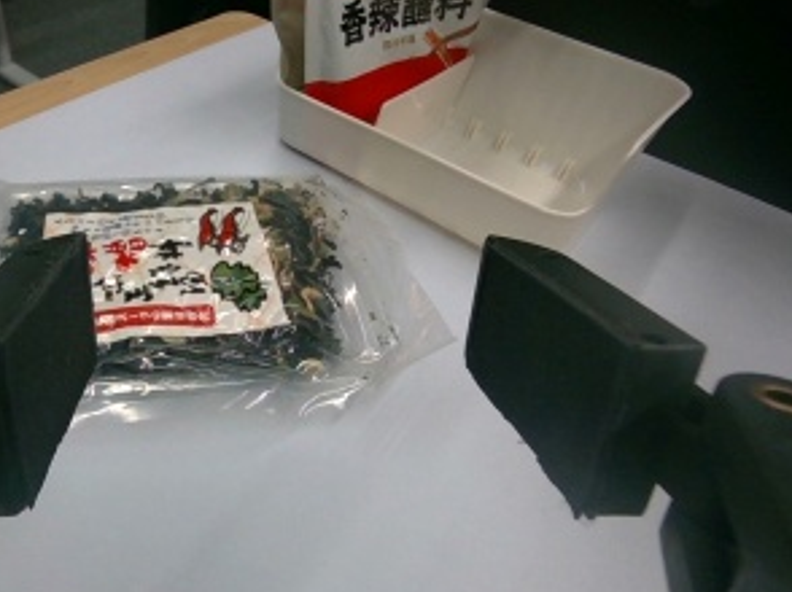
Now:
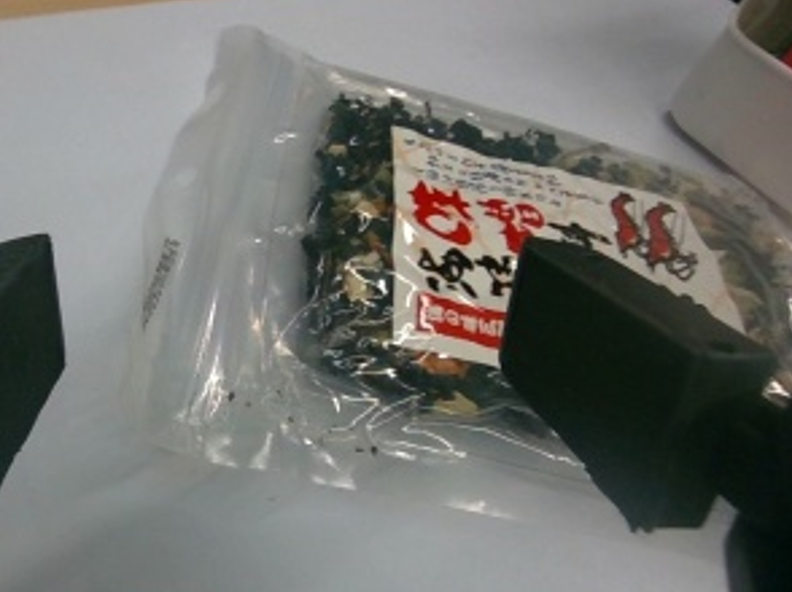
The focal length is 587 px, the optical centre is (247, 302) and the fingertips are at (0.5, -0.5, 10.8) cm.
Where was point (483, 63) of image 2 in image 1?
[144, 141]
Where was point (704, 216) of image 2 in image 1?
[266, 207]
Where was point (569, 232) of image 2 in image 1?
[164, 246]
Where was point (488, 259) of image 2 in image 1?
[102, 280]
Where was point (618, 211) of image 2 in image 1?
[204, 222]
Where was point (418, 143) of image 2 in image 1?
[65, 220]
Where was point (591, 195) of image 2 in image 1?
[186, 217]
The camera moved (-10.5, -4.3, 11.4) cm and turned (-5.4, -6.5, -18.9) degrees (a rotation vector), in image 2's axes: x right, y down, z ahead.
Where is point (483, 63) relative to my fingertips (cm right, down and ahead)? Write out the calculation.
Same point in image 1: (144, 141)
Lens distortion: small
Without the rotation = (144, 141) rotated by (5.4, 6.5, 18.9) degrees = (276, 68)
Shift in x = 276 - 483 = -207 px
Pixels from centre = 276 - 247 = 29 px
Depth = (focal length * move right - pixels from centre * move ahead) / shift = (587 * (-10.5) - 29 * 11.4) / (-207) = (-6163.5 - 330.6) / (-207) = -6494.1 / (-207) = 31.4 cm
Right of the camera = (x - centre x) * depth / focal length = (483 - 247) * 31.4 / 587 = 12.6 cm
Down from the camera = (y - centre y) * depth / focal length = (63 - 302) * 31.4 / 587 = -12.8 cm
Offset = (right, down, depth) - fingertips = (12.6, -12.8, 31.4) - (0.5, -0.5, 10.8) = (12.1, -12.3, 20.6) cm
Between the fingers? no
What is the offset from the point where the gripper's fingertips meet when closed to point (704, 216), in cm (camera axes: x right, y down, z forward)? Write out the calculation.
Same point in image 1: (266, 207)
Lens distortion: small
Without the rotation = (266, 207) rotated by (5.4, 6.5, 18.9) degrees = (373, 171)
Shift in x = 373 - 704 = -331 px
Pixels from centre = 373 - 247 = 126 px
Depth = (focal length * move right - pixels from centre * move ahead) / shift = (587 * (-10.5) - 126 * 11.4) / (-331) = (-6163.5 - 1436.4) / (-331) = -7599.9 / (-331) = 23.0 cm
Right of the camera ≈ 18.1 cm
Down from the camera ≈ -3.4 cm
Offset = (right, down, depth) - fingertips = (18.1, -3.4, 23.0) - (0.5, -0.5, 10.8) = (17.6, -2.9, 12.2) cm
Between the fingers? no
